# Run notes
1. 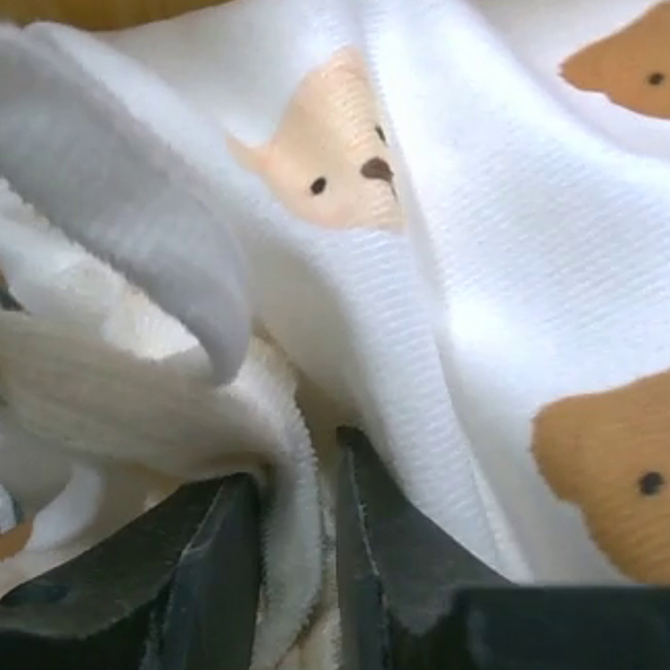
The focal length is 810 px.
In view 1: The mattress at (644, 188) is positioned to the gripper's right.
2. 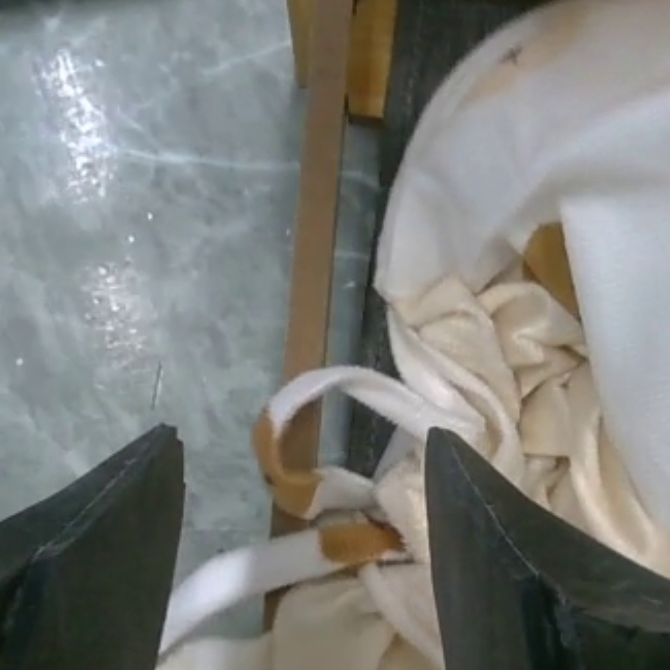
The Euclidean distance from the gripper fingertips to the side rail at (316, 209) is 2.7 inches.
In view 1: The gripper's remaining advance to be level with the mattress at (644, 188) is 0.3 inches.
